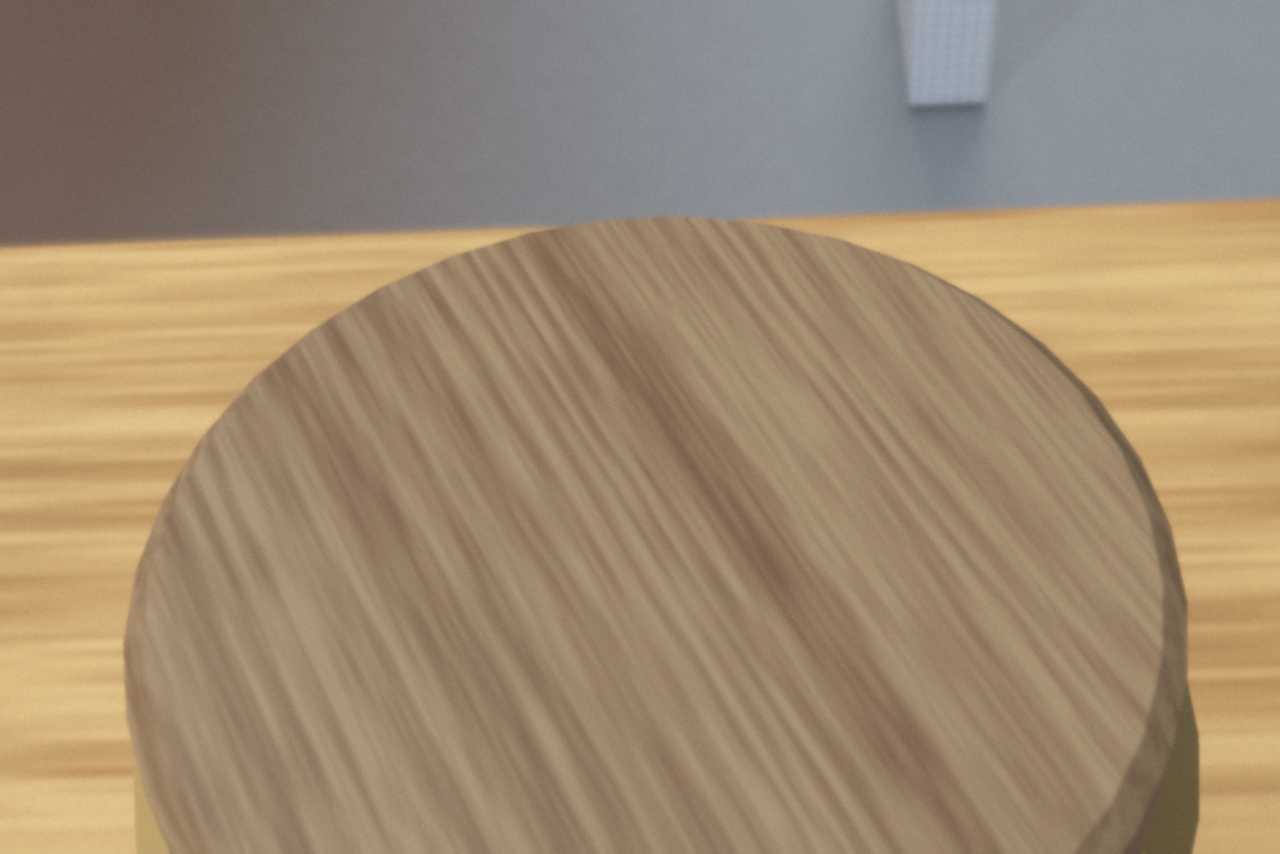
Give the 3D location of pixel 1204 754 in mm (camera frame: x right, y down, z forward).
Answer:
(84, 49, 320)

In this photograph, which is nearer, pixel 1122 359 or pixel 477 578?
pixel 477 578

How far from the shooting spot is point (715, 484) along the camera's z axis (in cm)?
16.3

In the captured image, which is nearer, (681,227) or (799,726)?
(799,726)

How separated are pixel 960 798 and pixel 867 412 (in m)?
0.035

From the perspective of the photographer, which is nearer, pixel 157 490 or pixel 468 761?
pixel 468 761

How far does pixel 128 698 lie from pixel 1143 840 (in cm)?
7.3

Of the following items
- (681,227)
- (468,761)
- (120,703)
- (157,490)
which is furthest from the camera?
(157,490)

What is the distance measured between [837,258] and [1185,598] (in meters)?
0.041

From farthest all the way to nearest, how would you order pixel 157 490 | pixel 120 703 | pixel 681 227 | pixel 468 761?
pixel 157 490 → pixel 120 703 → pixel 681 227 → pixel 468 761

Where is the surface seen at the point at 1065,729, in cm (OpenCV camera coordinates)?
(2.9, 2.1, 14.7)

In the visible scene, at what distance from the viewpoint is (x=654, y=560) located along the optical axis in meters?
0.159

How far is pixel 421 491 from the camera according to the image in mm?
164

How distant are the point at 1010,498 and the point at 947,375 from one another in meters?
0.013

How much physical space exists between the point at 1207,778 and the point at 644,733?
19.0cm

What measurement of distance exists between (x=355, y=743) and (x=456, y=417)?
30 millimetres

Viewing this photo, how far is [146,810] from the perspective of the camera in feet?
0.554

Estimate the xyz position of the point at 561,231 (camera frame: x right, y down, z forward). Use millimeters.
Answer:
(-7, -17, 182)

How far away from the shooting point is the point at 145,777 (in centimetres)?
15.1

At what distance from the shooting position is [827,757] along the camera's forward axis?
0.482ft

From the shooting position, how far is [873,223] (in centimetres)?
39.6

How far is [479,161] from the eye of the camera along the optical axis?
1814 mm

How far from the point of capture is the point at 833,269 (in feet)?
0.582
